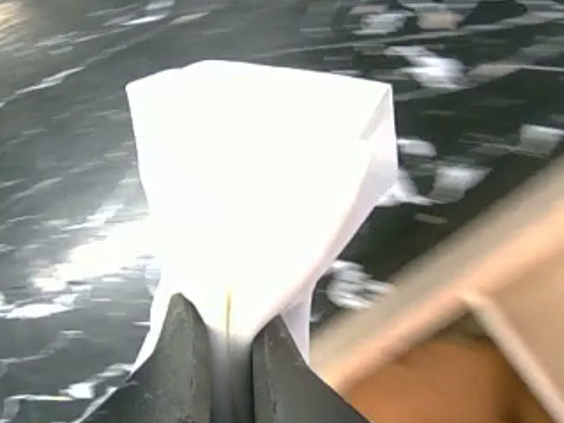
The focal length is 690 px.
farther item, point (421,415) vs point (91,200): point (91,200)
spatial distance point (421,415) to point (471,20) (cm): 14.3
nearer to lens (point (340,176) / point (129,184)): point (340,176)
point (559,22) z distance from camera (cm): 25.7
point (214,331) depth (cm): 12.6
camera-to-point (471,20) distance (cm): 26.0
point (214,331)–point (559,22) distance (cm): 19.5
